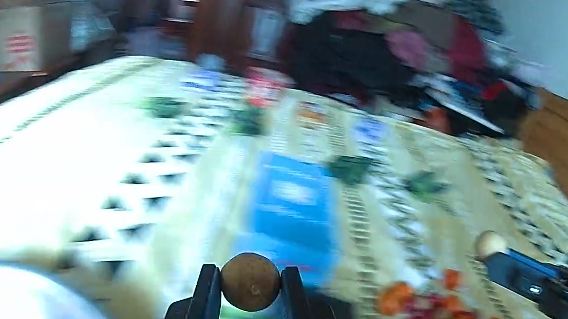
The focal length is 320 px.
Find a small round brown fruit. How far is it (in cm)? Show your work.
Position in the image: (250, 281)
Opposite edges: (250, 253), (250, 312)
Size in the image = 312 - 253 = 59 px
Physical size ≈ 2.2 cm
Depth = focal length × physical size / size in the image = 320 × 2.2 / 59 = 11.9 cm
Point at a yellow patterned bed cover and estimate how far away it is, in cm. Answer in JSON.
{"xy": [45, 180], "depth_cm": 45.5}
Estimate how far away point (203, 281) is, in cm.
10.6
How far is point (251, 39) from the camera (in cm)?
189.9
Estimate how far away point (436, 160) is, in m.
1.072
